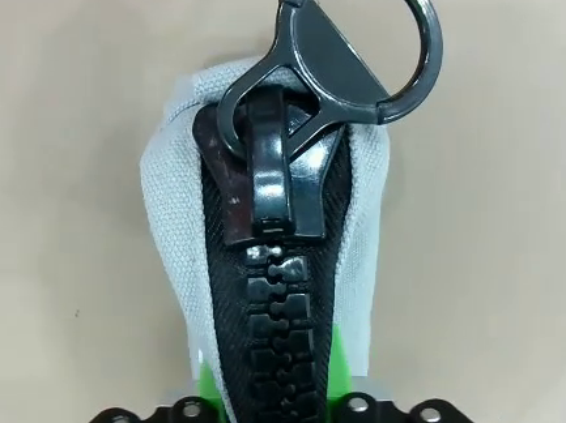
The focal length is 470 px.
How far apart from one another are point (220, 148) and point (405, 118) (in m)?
0.101

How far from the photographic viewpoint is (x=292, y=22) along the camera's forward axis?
3.58 inches

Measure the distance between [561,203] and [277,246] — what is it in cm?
16.2

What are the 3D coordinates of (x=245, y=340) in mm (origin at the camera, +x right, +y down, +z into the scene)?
(-8, 26, 95)

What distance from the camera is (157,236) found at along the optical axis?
0.332ft

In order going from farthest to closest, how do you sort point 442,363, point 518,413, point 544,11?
point 518,413, point 442,363, point 544,11

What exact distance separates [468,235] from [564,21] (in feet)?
0.333

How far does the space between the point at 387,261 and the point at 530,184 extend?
7.2cm

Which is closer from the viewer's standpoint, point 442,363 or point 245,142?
point 245,142

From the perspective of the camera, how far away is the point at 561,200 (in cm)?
19.1

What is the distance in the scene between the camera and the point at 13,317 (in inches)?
8.00

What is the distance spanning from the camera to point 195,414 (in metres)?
0.097

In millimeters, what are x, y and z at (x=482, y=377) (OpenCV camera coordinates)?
(108, 89, 230)

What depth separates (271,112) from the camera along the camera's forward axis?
0.092m

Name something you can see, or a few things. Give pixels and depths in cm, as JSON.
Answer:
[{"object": "pouch", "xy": [275, 330], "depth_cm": 9.5}]

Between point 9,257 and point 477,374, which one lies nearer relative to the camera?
point 9,257

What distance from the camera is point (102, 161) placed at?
0.176 metres

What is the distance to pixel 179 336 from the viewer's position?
20.9 centimetres
